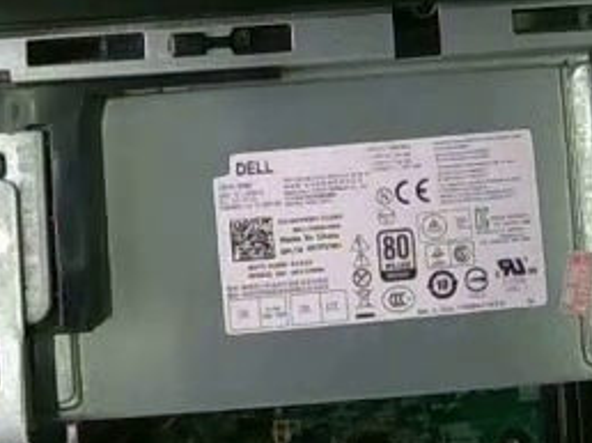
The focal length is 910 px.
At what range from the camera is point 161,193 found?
0.704 feet

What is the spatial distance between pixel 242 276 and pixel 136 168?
0.117ft

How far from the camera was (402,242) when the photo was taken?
0.717 ft

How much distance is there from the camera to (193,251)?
21.6 cm

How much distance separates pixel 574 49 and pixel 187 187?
0.10 meters

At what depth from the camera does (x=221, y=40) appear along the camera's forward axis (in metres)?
0.20

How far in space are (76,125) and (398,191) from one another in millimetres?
77

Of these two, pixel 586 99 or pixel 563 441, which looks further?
pixel 563 441

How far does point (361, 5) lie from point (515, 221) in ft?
0.21

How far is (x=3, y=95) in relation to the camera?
0.20m

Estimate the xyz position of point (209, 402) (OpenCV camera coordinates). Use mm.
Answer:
(-20, 42, 219)

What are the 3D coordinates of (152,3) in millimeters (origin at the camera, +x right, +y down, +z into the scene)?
(-33, -49, 201)

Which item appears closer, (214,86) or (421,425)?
(214,86)

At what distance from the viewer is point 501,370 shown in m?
0.22

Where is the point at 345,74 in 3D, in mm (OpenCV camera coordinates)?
(12, -35, 214)

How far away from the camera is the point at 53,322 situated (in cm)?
20.5

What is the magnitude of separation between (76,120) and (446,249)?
9.2 cm

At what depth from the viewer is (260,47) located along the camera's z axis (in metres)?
0.20

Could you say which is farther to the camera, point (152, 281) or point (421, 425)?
point (421, 425)

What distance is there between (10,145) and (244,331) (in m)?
0.07

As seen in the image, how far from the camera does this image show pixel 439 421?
365mm
